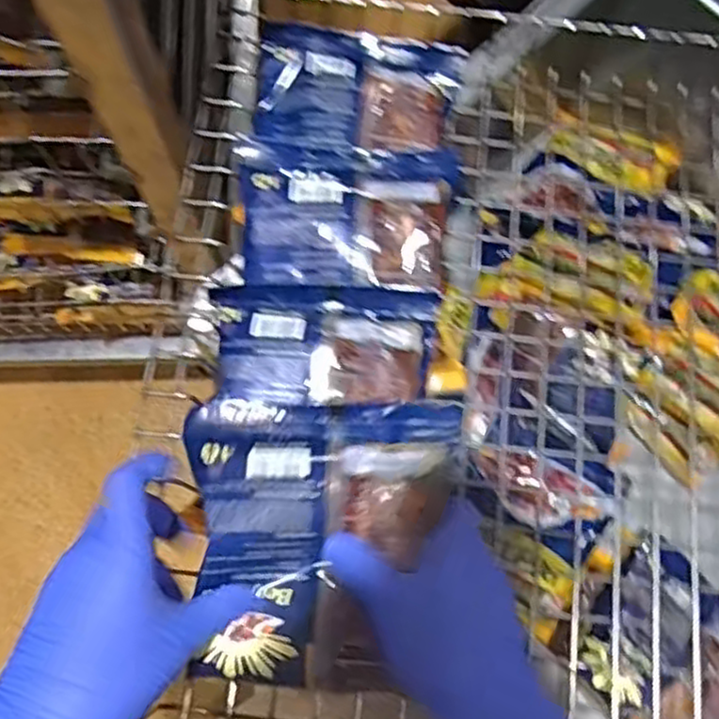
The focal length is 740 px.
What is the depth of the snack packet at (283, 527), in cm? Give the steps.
Opposite edges: (321, 407), (321, 687)
True size ≈ 14.3 cm
Apparent size = 687 - 407 = 280 px
Distance = focal length · true size / apparent size = 740 · 14.3 / 280 = 37.8 cm
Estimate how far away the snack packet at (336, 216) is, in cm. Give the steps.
Opposite edges: (239, 187), (453, 194)
True size ≈ 14.1 cm
Apparent size = √((453 - 239)² + (194 - 187)²) = 214 px
Distance = focal length · true size / apparent size = 740 · 14.1 / 214 = 48.8 cm
